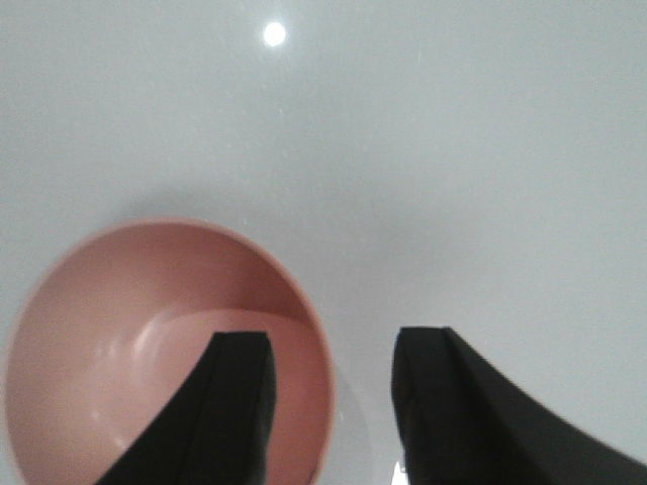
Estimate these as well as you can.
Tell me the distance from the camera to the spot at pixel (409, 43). 27.3 centimeters
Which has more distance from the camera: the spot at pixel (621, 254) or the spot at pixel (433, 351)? The spot at pixel (621, 254)
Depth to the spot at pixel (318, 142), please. 26.9 centimeters
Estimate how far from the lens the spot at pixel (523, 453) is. 7.2 centimeters
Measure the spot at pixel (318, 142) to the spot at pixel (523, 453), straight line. 21.5 centimeters
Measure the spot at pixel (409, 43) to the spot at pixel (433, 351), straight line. 21.3 centimeters
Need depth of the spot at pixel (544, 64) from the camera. 26.6 centimeters
